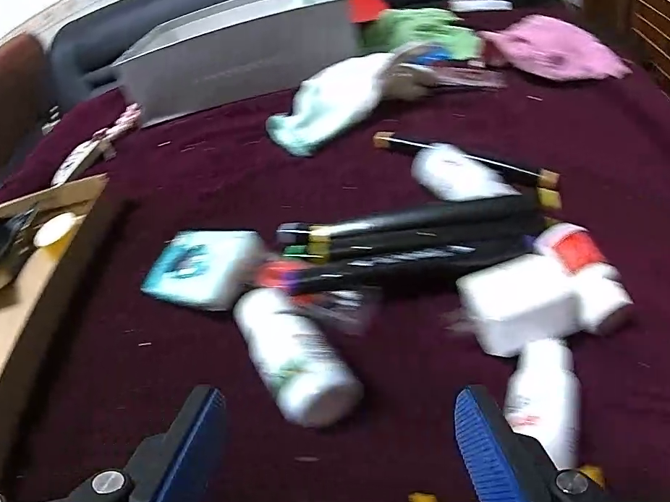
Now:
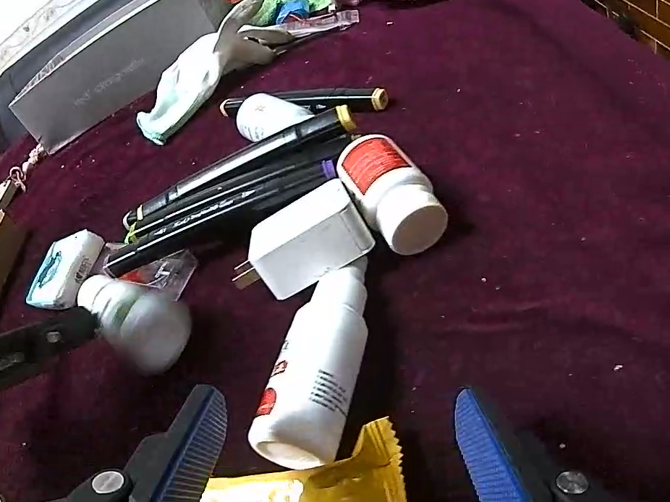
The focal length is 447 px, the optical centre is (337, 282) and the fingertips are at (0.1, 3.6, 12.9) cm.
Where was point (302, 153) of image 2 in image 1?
[507, 223]
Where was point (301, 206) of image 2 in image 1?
[523, 276]
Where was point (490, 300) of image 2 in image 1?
[649, 383]
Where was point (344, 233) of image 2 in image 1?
[559, 308]
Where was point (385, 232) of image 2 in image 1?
[586, 315]
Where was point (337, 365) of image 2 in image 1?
[575, 422]
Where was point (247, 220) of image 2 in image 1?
[453, 273]
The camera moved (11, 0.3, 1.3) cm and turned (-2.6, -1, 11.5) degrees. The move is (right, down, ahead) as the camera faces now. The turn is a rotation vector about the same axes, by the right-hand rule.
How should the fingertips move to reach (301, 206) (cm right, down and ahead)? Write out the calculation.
Match in image 1: (523, 276)
Lens distortion: small
With the camera's turn undone = (523, 276) rotated by (2.6, 1, -11.5) degrees = (526, 218)
Parallax in x = 526 - 301 = 225 px
Pixels from centre = 526 - 337 = 189 px
Depth = (focal length × move right - pixels from centre × move ahead) / parallax = (447 × 11 - 189 × 1.3) / 225 = (4917 - 245.7) / 225 = 4671.3 / 225 = 20.8 cm
Right of the camera = (x - centre x) × depth / focal length = (301 - 337) × 20.8 / 447 = -1.7 cm
Down from the camera = (y - centre y) × depth / focal length = (206 - 282) × 20.8 / 447 = -3.5 cm
From the fingertips = (right, down, depth) - fingertips = (-1.7, -3.5, 20.8) - (0.1, 3.6, 12.9) = (-1.8, -7.1, 7.9) cm
Would the fingertips close on that exact spot? no
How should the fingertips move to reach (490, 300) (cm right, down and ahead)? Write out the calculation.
Match in image 1: (649, 383)
Lens distortion: too large to triangulate
Depth by eye ≈ 17.1 cm
Right of the camera ≈ 6.1 cm
Down from the camera ≈ 0.7 cm
From the fingertips = (right, down, depth) - fingertips = (6.1, 0.7, 17.1) - (0.1, 3.6, 12.9) = (6.0, -2.9, 4.2) cm
Would the fingertips close on that exact spot? no
